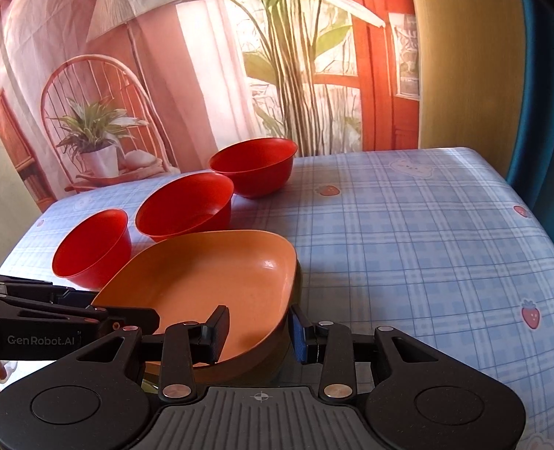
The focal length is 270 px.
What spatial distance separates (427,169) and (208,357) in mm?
388

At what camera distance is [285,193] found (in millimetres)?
362

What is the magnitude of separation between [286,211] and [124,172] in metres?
0.505

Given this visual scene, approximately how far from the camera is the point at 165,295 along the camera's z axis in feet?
0.637

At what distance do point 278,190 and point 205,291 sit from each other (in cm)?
20.8

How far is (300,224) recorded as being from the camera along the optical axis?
1.008 feet

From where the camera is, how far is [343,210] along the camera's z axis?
0.314 metres

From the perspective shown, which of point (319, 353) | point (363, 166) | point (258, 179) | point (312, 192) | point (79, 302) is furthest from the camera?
point (363, 166)

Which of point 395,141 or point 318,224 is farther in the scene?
point 395,141

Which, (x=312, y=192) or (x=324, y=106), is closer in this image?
(x=312, y=192)

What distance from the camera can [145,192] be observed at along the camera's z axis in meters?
0.447

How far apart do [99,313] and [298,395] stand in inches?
4.89

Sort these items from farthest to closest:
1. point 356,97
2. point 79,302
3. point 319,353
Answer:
point 356,97 → point 79,302 → point 319,353

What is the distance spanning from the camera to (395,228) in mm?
277

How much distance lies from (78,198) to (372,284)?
0.628 m

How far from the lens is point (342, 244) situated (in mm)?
273

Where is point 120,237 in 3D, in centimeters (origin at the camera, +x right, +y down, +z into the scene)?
(-16.7, 1.1, 26.2)

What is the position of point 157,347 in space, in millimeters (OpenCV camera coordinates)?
(-40, 41, 79)

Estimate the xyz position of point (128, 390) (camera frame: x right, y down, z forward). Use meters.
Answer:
(-0.034, 0.038, 0.049)

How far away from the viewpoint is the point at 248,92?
18.28 inches

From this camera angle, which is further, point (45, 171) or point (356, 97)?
point (45, 171)

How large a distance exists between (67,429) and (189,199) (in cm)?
32.4

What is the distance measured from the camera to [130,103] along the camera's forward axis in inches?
19.55
